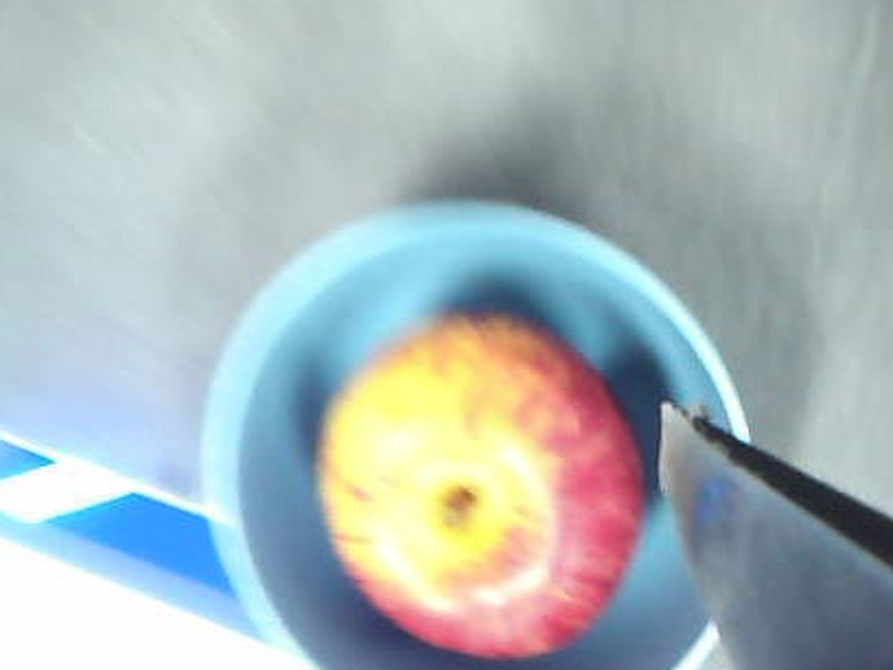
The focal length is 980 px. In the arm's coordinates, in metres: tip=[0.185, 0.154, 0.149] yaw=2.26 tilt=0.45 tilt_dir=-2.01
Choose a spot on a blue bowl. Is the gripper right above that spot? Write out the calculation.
Blue bowl: pixel (265, 535)
Spot straight below the gripper: (411, 376)
Gap right in the image ≈ -0.039 m
Gap up in the image ≈ -0.042 m
Image right, in the arm's axes = (cos(yaw), sin(yaw)) = (cos(2.26), sin(2.26)) = (-0.636, 0.772)
Image up, in the arm's axes = (-sin(yaw), cos(yaw)) = (-0.772, -0.636)
Move = gap right × image right + gap up × image up = -0.039 × (-0.636, 0.772) + (-0.042) × (-0.772, -0.636) = (0.057, -0.003) m
Target = tip + move = (0.185, 0.154) + (0.057, -0.003) = (0.242, 0.151) m
Length of the move = √(0.057² + (-0.003)²) = 0.057 m
Lined up (within 0.02 m)? 0.057 ≥ 0.02, so no
